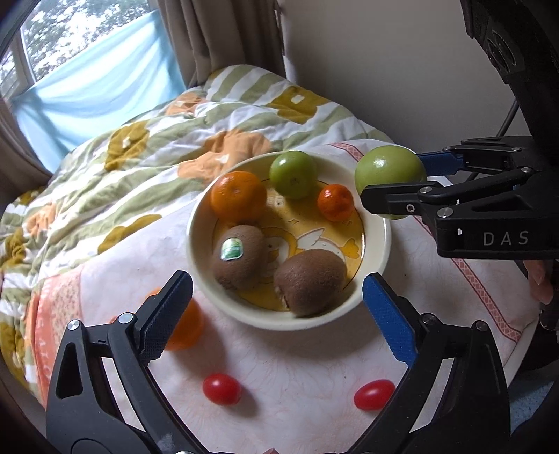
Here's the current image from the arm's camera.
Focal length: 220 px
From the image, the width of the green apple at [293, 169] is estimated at 51 mm.
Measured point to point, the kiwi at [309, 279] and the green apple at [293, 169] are 114 mm apart.
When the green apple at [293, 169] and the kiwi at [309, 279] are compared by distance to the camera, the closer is the kiwi.
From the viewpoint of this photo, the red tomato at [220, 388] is 122 mm away.
